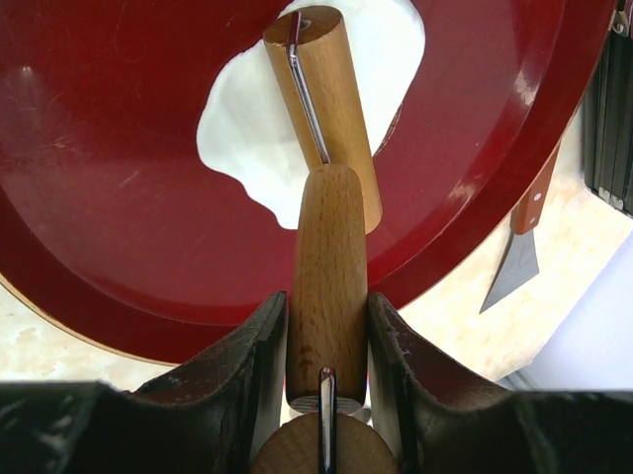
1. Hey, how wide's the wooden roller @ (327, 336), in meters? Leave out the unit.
0.023
